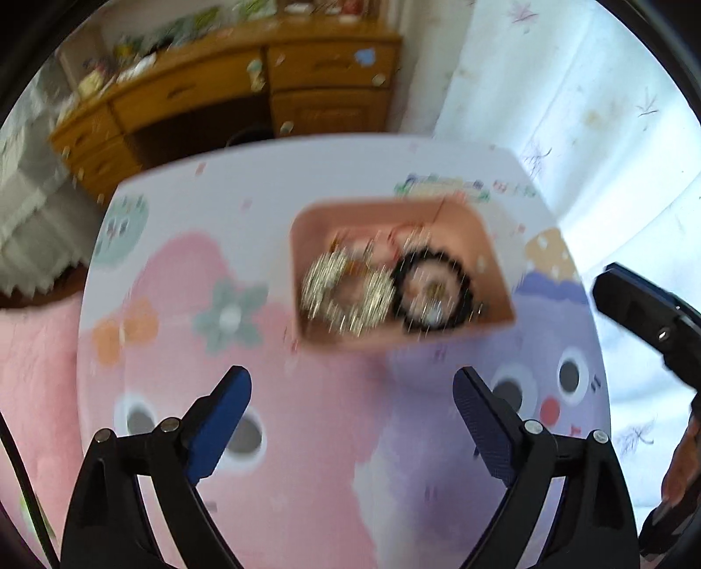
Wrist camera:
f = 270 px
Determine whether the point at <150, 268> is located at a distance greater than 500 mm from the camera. no
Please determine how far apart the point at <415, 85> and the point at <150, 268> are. About 640 mm apart.
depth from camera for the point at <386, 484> Looks like 183 mm.
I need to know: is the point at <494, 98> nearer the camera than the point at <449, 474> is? no
